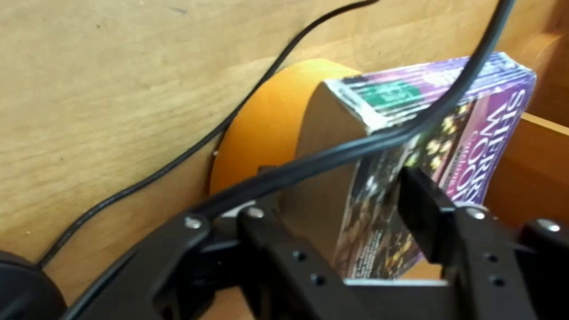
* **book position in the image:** (376, 222)
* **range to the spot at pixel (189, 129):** 7 inches
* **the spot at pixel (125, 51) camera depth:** 6 inches
